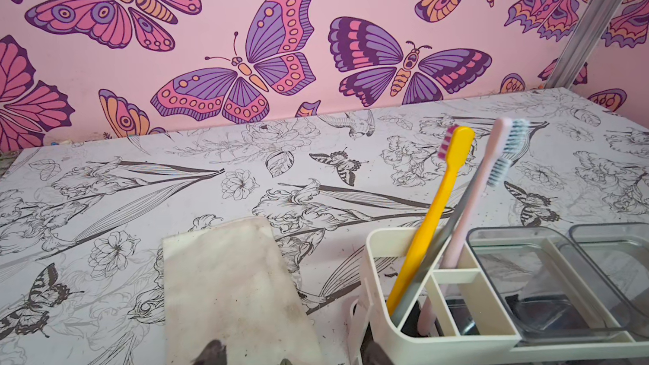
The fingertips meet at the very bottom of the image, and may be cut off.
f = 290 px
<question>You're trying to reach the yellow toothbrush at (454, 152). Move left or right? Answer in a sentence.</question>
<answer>To center on the yellow toothbrush at (454, 152), the arm must translate right.</answer>
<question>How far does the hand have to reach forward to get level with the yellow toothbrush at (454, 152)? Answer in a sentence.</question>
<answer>Ignoring sideways offset, the yellow toothbrush at (454, 152) is ahead of the fingertips along the gripper's axis by 11.3 cm.</answer>
